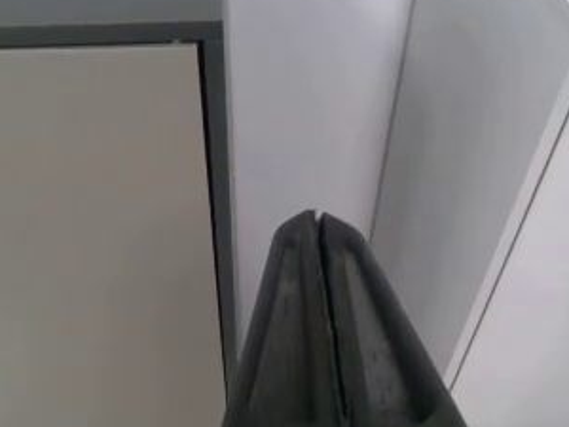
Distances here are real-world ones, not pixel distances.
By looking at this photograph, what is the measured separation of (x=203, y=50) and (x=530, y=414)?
444mm

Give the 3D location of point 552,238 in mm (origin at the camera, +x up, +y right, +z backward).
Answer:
(-16, 164, -384)

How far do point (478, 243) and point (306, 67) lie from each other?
0.849 feet

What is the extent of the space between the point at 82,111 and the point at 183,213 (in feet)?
0.265

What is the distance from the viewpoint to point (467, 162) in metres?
0.433

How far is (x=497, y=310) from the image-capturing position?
1.414ft

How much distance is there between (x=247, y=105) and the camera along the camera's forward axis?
24.14 inches

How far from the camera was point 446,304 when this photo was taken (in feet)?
1.567

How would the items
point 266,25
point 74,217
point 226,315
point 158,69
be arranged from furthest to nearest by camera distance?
point 266,25 → point 226,315 → point 74,217 → point 158,69

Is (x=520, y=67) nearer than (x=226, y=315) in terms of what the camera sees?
Yes

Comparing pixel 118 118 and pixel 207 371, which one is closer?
pixel 118 118

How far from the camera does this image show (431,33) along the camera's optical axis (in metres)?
0.505

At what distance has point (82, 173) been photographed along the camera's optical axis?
324 millimetres

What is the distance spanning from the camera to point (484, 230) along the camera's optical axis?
15.92 inches

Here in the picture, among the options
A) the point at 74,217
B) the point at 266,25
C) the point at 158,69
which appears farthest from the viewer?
the point at 266,25

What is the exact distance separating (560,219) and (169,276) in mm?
238

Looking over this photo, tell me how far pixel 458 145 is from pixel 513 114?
0.290 ft

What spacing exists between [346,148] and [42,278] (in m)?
0.367

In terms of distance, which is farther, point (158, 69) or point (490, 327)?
point (490, 327)

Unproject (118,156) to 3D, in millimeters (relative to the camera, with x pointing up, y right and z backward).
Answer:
(29, -86, -319)

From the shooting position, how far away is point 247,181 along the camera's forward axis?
0.676 meters

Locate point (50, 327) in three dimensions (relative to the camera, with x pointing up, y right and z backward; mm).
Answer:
(-77, -159, -410)

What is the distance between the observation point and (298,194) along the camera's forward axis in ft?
2.277
